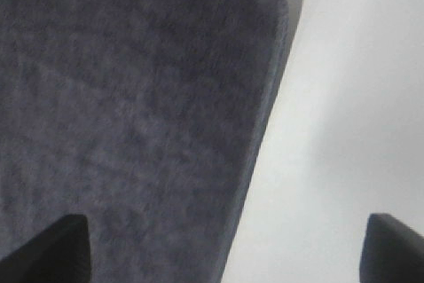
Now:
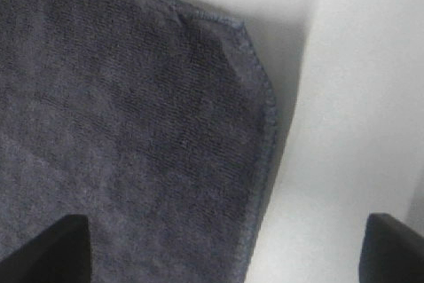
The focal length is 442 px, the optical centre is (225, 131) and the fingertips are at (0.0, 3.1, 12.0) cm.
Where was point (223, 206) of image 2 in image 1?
[243, 98]
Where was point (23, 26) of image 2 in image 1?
out of view
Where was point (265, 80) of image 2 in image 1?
out of view
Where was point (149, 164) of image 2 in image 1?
[181, 74]
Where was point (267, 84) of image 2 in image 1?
out of view
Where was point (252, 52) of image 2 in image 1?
out of view
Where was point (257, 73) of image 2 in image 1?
out of view
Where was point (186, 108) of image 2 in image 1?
[214, 26]
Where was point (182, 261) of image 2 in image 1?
[208, 147]
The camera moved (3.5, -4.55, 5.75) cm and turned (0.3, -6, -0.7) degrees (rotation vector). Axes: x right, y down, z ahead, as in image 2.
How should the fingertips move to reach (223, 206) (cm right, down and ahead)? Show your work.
In image 1: (243, 98)
Lens distortion: small
Corrected for the turn = (243, 98) rotated by (-0.3, 6, 0.7) degrees = (290, 101)
Parallax in y = 101 - 206 = -105 px
Pixels from centre = 101 - 131 = -30 px
Depth = (focal length * move down - pixels from centre * move ahead) / parallax = (442 * (-4.55) - (-30) * 5.75) / (-105) = (-2011.1 - (-172.5)) / (-105) = -1838.6 / (-105) = 17.5 cm
Right of the camera = (x - centre x) * depth / focal length = (223 - 225) * 17.5 / 442 = -0.1 cm
Down from the camera = (y - centre y) * depth / focal length = (206 - 131) * 17.5 / 442 = 3.0 cm
Offset = (right, down, depth) - fingertips = (-0.1, 3.0, 17.5) - (0.0, 3.1, 12.0) = (-0.1, -0.1, 5.5) cm
Between the fingers? no
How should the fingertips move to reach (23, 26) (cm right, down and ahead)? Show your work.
In image 1: out of view, so can't triangulate
Depth ≈ 22.9 cm
Right of the camera ≈ -10.3 cm
Down from the camera ≈ -5.4 cm
Offset = (right, down, depth) - fingertips = (-10.3, -5.4, 22.9) - (0.0, 3.1, 12.0) = (-10.3, -8.5, 10.9) cm
Between the fingers? no
